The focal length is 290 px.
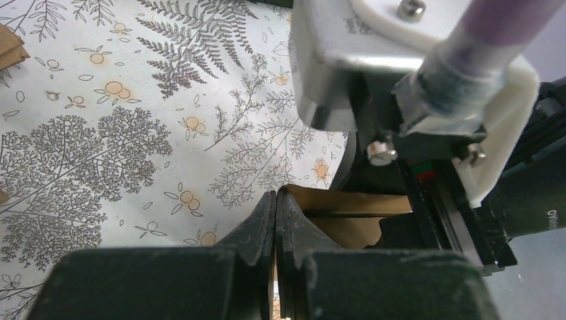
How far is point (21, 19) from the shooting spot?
0.620 feet

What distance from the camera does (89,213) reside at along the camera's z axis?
182 millimetres

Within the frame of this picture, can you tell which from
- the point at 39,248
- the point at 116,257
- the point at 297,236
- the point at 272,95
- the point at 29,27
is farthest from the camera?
the point at 272,95

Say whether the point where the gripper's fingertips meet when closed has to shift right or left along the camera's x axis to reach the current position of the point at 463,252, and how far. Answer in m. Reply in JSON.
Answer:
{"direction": "right", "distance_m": 0.056}

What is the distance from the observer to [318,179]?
29.0 cm

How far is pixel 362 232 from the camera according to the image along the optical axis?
0.620 ft

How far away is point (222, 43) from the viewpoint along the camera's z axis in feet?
0.88

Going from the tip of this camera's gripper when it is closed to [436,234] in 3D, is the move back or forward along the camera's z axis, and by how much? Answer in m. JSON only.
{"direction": "back", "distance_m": 0.061}

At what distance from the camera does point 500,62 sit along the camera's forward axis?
41 mm

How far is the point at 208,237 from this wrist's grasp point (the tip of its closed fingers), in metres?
0.10

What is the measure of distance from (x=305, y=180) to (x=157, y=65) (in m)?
0.16

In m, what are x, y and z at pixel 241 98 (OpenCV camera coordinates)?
(-0.040, -0.060, 0.264)

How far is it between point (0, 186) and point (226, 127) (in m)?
0.15

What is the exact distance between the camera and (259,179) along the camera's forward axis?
0.25 m

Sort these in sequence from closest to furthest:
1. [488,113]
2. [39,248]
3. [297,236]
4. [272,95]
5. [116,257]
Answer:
[116,257] → [488,113] → [297,236] → [39,248] → [272,95]

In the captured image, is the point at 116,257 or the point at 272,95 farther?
the point at 272,95

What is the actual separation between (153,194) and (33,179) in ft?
0.22

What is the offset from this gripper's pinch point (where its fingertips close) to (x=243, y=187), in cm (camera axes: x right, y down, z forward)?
(-3.2, 0.2, 9.5)

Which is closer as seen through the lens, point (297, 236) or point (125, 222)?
point (297, 236)

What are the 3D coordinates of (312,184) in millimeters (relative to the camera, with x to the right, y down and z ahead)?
(27, 21, 284)

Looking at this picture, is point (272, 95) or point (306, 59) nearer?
point (306, 59)

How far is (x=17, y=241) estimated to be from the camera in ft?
0.53

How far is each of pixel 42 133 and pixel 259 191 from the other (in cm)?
15.7

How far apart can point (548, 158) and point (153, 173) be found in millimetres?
218

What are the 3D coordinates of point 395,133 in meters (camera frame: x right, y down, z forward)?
(0.020, -0.005, 0.052)

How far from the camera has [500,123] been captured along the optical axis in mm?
66

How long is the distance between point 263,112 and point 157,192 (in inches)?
4.76
